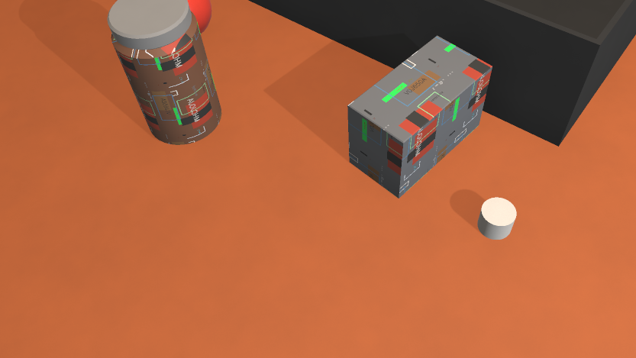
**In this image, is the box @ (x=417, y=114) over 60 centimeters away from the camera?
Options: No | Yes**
No

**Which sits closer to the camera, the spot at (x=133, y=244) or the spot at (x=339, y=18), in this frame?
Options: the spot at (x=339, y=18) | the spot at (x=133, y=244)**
the spot at (x=133, y=244)

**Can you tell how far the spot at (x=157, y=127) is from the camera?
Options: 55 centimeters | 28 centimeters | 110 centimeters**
55 centimeters

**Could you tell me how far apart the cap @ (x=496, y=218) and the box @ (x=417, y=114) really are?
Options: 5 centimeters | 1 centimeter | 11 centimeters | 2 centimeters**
11 centimeters

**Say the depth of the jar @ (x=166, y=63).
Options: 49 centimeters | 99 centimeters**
49 centimeters

